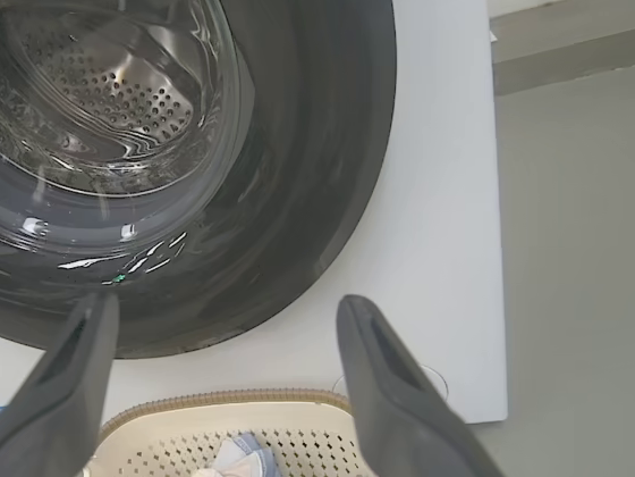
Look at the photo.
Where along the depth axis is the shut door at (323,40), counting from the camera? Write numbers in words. Thirty-three centimetres
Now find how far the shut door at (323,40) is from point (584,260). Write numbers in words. Fifty-nine centimetres
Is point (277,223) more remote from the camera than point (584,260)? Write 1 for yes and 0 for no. 0
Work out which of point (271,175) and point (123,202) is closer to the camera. Point (271,175)
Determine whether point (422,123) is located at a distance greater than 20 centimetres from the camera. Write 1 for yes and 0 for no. 1
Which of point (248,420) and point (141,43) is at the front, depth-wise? Point (141,43)
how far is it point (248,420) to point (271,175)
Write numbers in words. Twenty-seven centimetres
